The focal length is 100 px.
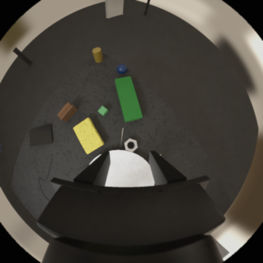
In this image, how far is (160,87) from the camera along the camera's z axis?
4.180 ft

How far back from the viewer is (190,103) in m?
1.315

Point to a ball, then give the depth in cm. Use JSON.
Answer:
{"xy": [122, 69], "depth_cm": 30.3}

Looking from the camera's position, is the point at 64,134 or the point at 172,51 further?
the point at 172,51

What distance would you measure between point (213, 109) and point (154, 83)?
49.30 inches

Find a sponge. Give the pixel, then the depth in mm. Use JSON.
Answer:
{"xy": [88, 135], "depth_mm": 291}

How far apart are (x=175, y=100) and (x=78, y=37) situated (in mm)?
2303

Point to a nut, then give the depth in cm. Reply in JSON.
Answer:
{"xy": [130, 149], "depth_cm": 31.0}

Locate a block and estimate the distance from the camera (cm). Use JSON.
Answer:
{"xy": [103, 110], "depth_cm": 30.3}

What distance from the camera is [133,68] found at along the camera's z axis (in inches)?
49.15

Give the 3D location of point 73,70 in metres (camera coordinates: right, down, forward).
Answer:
(-0.908, -0.960, 1.158)

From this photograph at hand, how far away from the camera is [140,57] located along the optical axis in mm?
1269

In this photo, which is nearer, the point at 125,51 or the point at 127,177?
the point at 127,177

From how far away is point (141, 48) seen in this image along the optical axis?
1.284 metres

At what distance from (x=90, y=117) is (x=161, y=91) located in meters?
1.220

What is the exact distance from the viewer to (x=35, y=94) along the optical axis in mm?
1069

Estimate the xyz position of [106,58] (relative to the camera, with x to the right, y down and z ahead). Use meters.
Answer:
(-0.108, -0.313, 0.335)

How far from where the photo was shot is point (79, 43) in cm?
117.9

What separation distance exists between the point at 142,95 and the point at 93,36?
2115mm

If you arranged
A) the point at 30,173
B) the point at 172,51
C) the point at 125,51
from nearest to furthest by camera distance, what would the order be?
the point at 30,173
the point at 125,51
the point at 172,51

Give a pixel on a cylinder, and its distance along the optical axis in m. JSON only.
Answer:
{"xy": [97, 55], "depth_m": 0.284}

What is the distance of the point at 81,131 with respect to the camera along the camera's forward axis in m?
0.290
